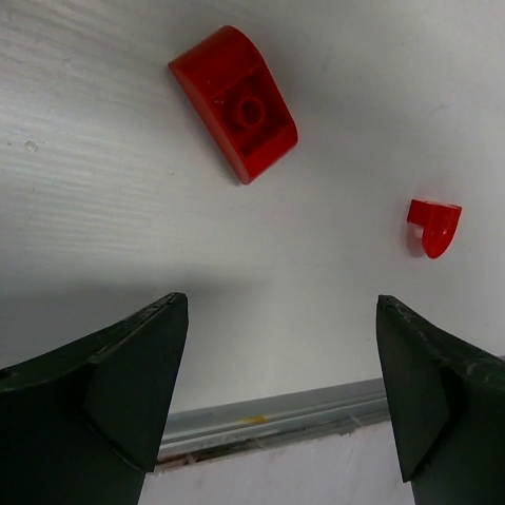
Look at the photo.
First claim: the curved red lego @ column 234, row 102 is closer to the camera than the rounded red lego @ column 431, row 226. Second claim: the rounded red lego @ column 431, row 226 is closer to the camera than the curved red lego @ column 234, row 102. Which should be rejected, the first claim or the second claim?
The second claim
Coming at the rounded red lego @ column 431, row 226 from the side nearest the gripper: is that from the right or left in the image?
Left
If the curved red lego @ column 234, row 102 and the rounded red lego @ column 431, row 226 are sorted by x with reverse=True, which ends up last, the rounded red lego @ column 431, row 226 or the curved red lego @ column 234, row 102?
The curved red lego
